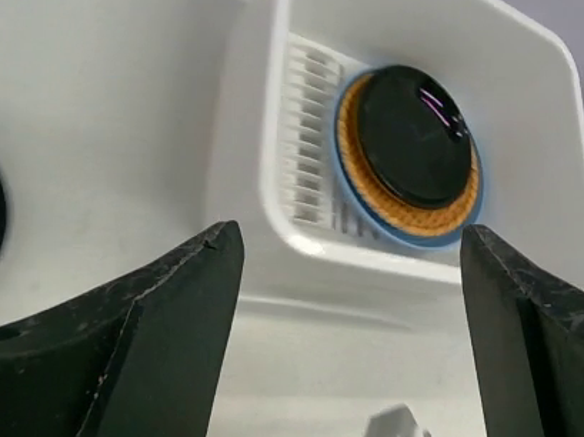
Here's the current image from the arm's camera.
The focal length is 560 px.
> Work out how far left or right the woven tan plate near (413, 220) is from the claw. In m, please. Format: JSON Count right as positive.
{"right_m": 0.046}
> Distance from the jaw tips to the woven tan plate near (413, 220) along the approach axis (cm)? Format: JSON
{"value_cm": 22.2}
